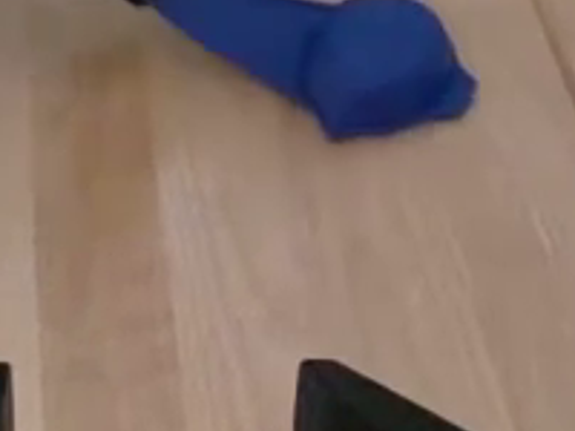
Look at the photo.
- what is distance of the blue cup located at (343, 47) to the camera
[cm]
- 32.5 cm.
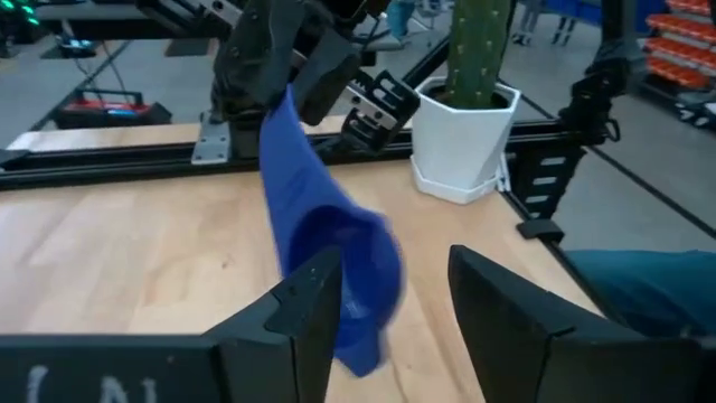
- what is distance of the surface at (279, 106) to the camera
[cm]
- 16.7 cm.
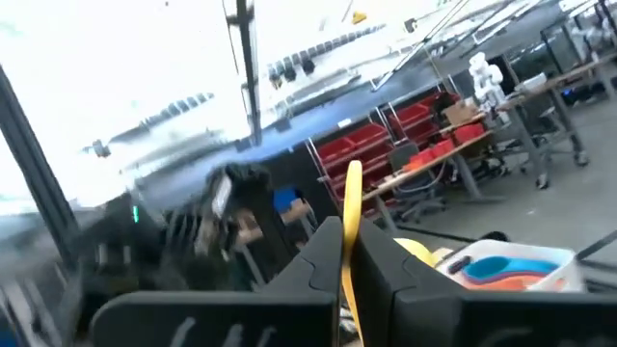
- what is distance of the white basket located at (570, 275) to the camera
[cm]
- 41.8 cm.
